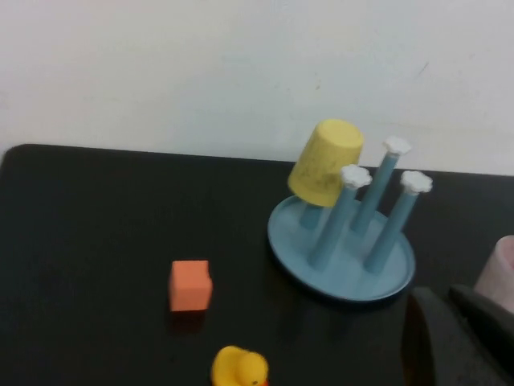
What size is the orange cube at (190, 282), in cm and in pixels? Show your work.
Real size: about 4.9 cm
Opposite edges: (190, 260), (190, 310)
Apparent size = 310 - 260 = 50 px
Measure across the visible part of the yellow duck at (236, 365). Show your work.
Real size: about 5.1 cm
Opposite edges: (213, 365), (267, 365)
Apparent size = 267 - 213 = 54 px
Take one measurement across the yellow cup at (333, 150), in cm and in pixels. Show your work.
Real size: about 10.5 cm
Opposite edges: (306, 200), (348, 123)
Apparent size = sqrt((348 - 306)^2 + (200 - 123)^2) = 88 px
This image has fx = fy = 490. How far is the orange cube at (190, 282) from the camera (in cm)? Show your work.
Depth = focal length * real size / apparent size = 490 * 4.9 / 50 = 48.0 cm
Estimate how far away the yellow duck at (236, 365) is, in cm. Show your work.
Depth = focal length * real size / apparent size = 490 * 5.1 / 54 = 46.3 cm
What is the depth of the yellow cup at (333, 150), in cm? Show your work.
Depth = focal length * real size / apparent size = 490 * 10.5 / 88 = 58.5 cm
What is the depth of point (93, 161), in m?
0.65
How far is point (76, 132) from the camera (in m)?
0.65
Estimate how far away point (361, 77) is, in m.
0.68
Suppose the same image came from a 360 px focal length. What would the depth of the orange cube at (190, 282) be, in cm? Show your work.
Depth = focal length * real size / apparent size = 360 * 4.9 / 50 = 35.3 cm
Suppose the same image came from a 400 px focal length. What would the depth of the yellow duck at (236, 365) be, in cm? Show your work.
Depth = focal length * real size / apparent size = 400 * 5.1 / 54 = 37.8 cm
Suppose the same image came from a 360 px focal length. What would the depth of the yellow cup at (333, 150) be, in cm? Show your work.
Depth = focal length * real size / apparent size = 360 * 10.5 / 88 = 43.0 cm
